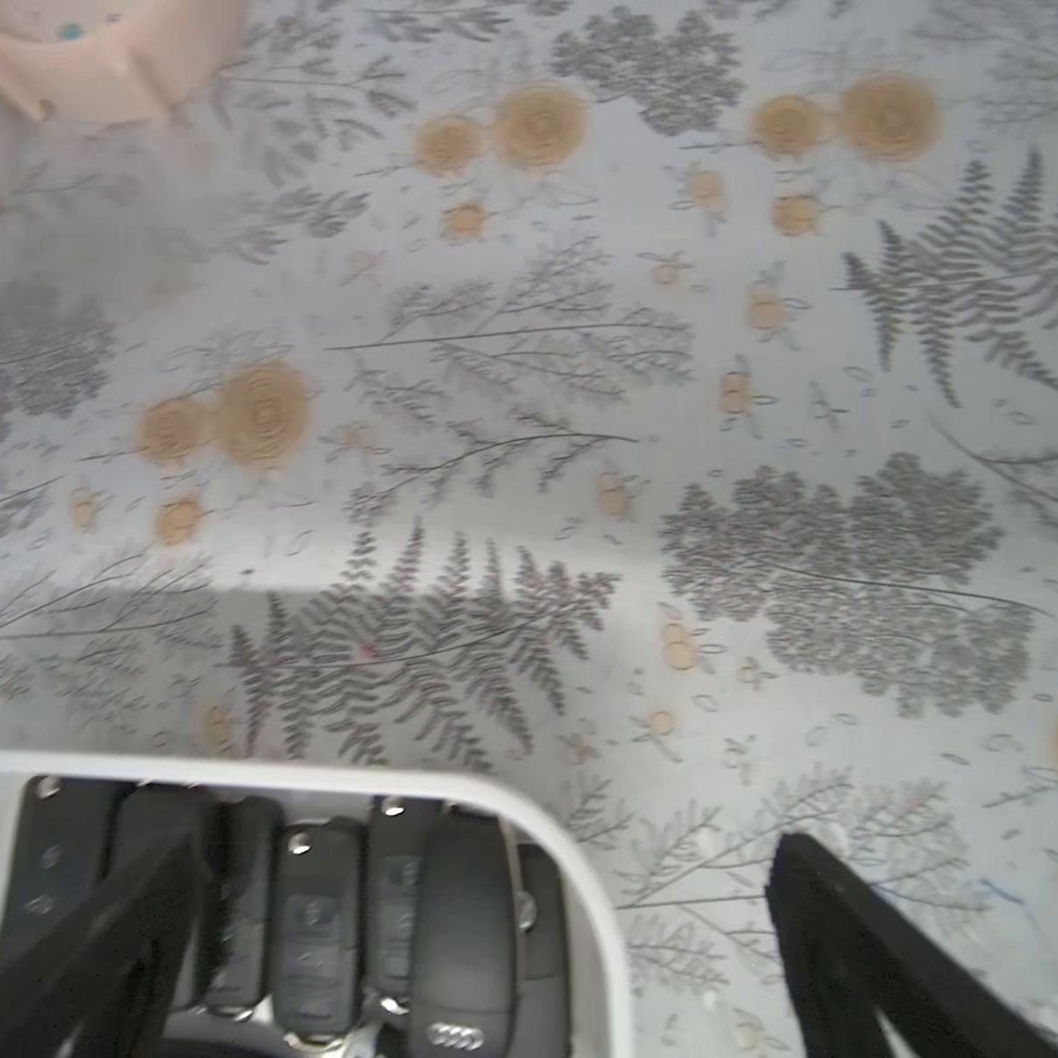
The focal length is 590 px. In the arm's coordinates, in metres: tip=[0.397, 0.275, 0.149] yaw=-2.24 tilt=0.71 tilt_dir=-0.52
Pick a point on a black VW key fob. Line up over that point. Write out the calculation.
Black VW key fob: pixel (235, 994)
Spot straight below the gripper: (517, 792)
Offset right in the picture ~ -0.102 m
Offset up in the picture ~ -0.071 m
Picture right, in the arm's axes = (cos(yaw), sin(yaw)) = (cos(-2.24), sin(-2.24)) = (-0.620, -0.784)
Picture up, in the arm's axes = (-sin(yaw), cos(yaw)) = (0.784, -0.620)
Move = offset right * picture right + offset up * picture up = -0.102 * (-0.620, -0.784) + (-0.071) * (0.784, -0.620) = (0.008, 0.124) m
Target = tip + move = (0.397, 0.275) + (0.008, 0.124) = (0.405, 0.399) m
Distance to move = sqrt(0.008**2 + 0.124**2) = 0.124 m
Lined up before moving (within 0.02 m)? 0.124 >= 0.02, so no
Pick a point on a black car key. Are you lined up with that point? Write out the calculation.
Black car key: pixel (311, 945)
Spot straight below the gripper: (517, 792)
Offset right in the picture ~ -0.074 m
Offset up in the picture ~ -0.055 m
Picture right, in the arm's axes = (cos(yaw), sin(yaw)) = (cos(-2.24), sin(-2.24)) = (-0.620, -0.784)
Picture up, in the arm's axes = (-sin(yaw), cos(yaw)) = (0.784, -0.620)
Move = offset right * picture right + offset up * picture up = -0.074 * (-0.620, -0.784) + (-0.055) * (0.784, -0.620) = (0.003, 0.092) m
Target = tip + move = (0.397, 0.275) + (0.003, 0.092) = (0.400, 0.367) m
Distance to move = sqrt(0.003**2 + 0.092**2) = 0.092 m
Lined up (within 0.02 m)? 0.092 >= 0.02, so no
